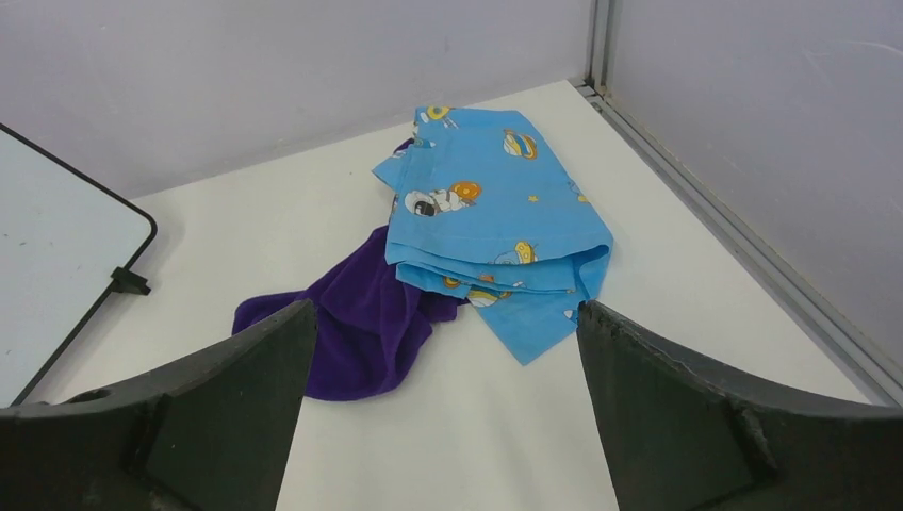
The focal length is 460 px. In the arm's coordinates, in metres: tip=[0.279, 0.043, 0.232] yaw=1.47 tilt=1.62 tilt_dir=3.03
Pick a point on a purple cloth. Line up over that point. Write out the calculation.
Purple cloth: at (377, 313)
Going straight down, the gripper lands at: (498, 498)
Gap right in the picture ≈ -0.089 m
Gap up in the picture ≈ 0.139 m
Picture right, in the arm's axes = (cos(yaw), sin(yaw)) = (cos(1.47), sin(1.47)) = (0.101, 0.995)
Picture up, in the arm's axes = (-sin(yaw), cos(yaw)) = (-0.995, 0.101)
Move = gap right * picture right + gap up * picture up = -0.089 * (0.101, 0.995) + 0.139 * (-0.995, 0.101) = (-0.147, -0.075) m
Goal = tip + move = (0.279, 0.043) + (-0.147, -0.075) = (0.132, -0.032) m
Distance to move = sqrt((-0.147)^2 + (-0.075)^2) = 0.165 m
Lined up before the move (within 0.02 m)? 0.165 >= 0.02, so no
